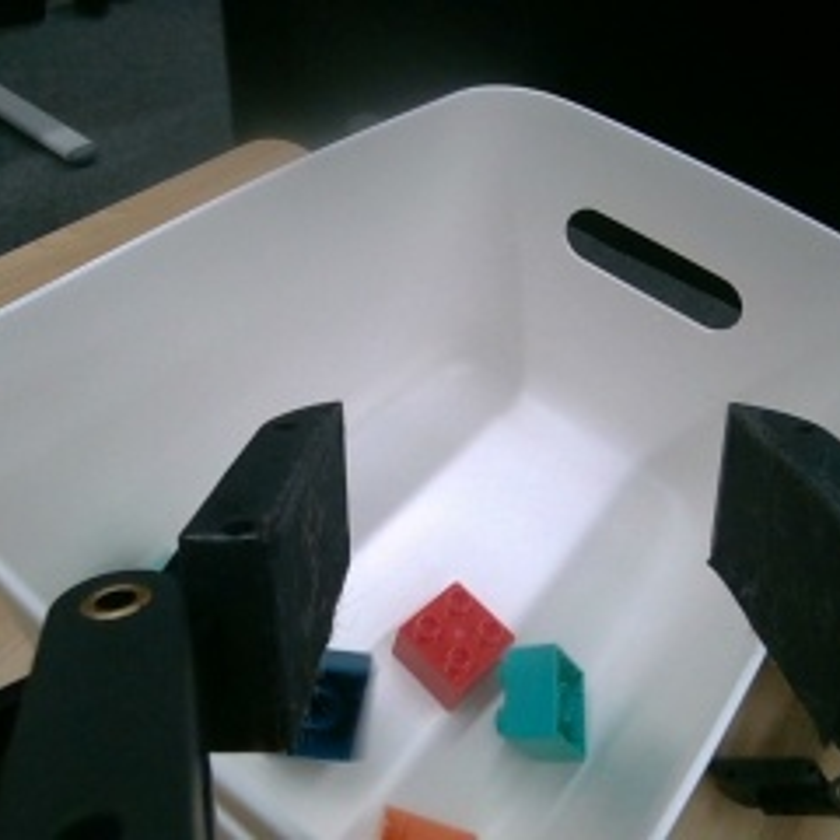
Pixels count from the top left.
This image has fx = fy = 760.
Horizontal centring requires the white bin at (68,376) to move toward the right.
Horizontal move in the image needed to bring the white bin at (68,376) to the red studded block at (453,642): right.
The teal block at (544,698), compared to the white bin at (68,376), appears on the right side in the image.
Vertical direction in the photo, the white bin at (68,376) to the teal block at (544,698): down.
